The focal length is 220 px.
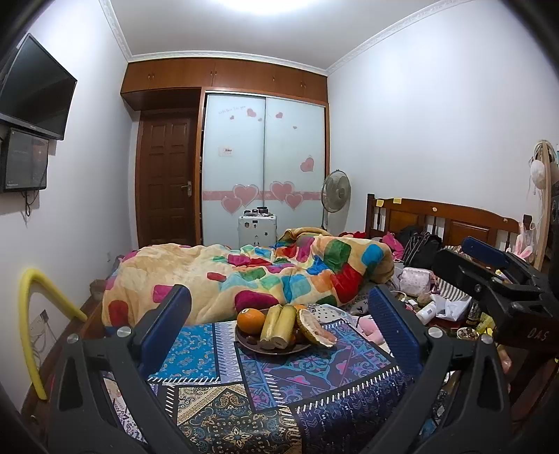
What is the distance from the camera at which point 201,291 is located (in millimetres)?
720

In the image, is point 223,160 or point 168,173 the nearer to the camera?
point 223,160

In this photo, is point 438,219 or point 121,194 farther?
point 121,194

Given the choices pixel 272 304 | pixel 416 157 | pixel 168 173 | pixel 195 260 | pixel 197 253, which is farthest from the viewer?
pixel 168 173

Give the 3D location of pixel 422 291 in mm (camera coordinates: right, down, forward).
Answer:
(739, 346, 896)

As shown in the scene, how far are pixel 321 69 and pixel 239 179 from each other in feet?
6.102

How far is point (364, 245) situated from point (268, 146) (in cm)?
179.0

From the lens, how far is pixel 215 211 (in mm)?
2242

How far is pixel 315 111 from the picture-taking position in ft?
7.859

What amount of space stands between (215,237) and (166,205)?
0.941 metres

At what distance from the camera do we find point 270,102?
221.0cm

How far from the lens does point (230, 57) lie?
1897 mm

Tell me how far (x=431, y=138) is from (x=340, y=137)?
48.37 inches

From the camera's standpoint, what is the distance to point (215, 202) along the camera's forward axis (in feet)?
7.313

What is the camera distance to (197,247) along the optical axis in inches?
46.46

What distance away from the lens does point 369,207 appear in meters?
1.865

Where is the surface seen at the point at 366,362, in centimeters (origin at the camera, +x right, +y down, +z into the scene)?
(17.2, 27.4, 33.8)

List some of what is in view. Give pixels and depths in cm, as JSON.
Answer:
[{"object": "orange", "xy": [251, 320], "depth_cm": 44.0}, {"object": "patterned blue cloth", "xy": [307, 377], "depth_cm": 31.3}, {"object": "colourful patchwork blanket", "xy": [266, 269], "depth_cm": 96.8}, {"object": "bed", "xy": [444, 218], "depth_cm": 114.8}, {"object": "dark plate", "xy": [276, 348], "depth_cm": 39.8}]
